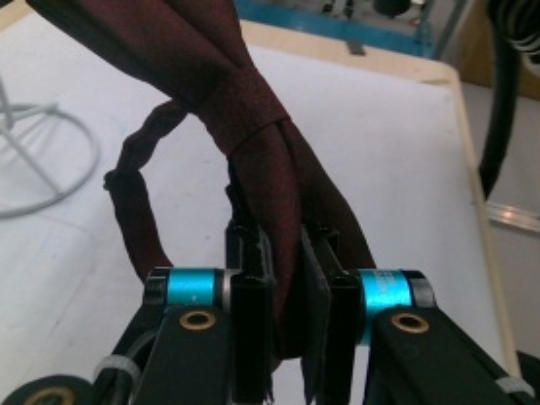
Query: Would the cloth at (170, 41) mostly fit inside a crop of the image's left half?
Result: yes
Query: With col = 1 - int(2 * x / width), which index would the cloth at (170, 41) get, column 1 or column 0?
Result: column 1
